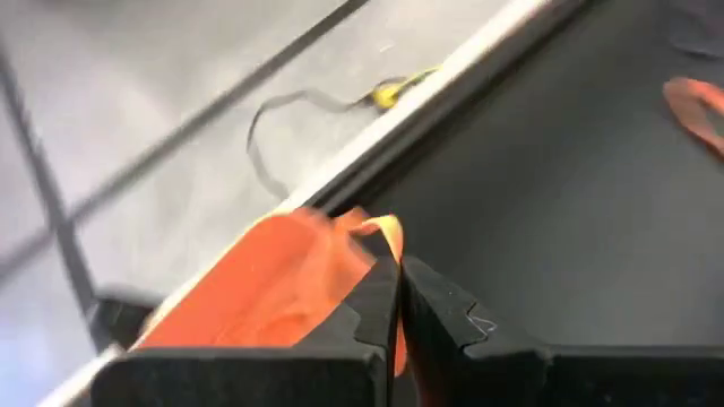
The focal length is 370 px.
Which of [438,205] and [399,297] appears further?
[438,205]

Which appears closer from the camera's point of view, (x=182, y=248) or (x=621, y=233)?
(x=621, y=233)

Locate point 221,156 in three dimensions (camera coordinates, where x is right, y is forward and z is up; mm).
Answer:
(-543, 1378, 191)

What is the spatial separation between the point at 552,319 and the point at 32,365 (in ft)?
5.446

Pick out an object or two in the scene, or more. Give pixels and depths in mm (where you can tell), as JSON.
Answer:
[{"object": "orange rubber band", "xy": [387, 236]}, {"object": "orange basket", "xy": [266, 287], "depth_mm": 239}]

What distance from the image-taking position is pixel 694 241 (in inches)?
8.42

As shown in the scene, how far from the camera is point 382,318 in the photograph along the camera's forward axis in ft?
0.220

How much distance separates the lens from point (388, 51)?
139.7 centimetres

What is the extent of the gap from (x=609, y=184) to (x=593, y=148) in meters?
0.028

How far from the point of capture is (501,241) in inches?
9.33

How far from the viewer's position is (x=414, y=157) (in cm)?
27.2

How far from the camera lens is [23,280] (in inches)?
53.81

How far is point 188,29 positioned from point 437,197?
1.881 meters

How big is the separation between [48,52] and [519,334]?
102.21 inches

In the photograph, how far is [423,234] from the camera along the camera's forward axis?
0.820ft

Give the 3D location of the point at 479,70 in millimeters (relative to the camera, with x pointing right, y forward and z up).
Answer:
(86, 275, 103)

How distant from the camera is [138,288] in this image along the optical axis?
1242 mm
